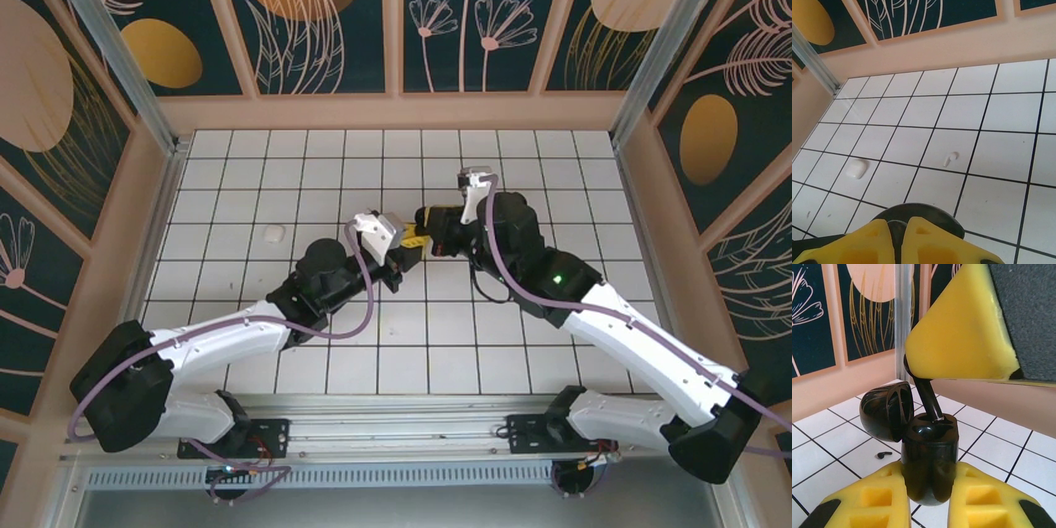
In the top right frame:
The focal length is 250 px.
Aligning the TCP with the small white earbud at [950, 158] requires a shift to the right.
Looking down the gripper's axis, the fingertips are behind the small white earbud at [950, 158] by 35 cm.
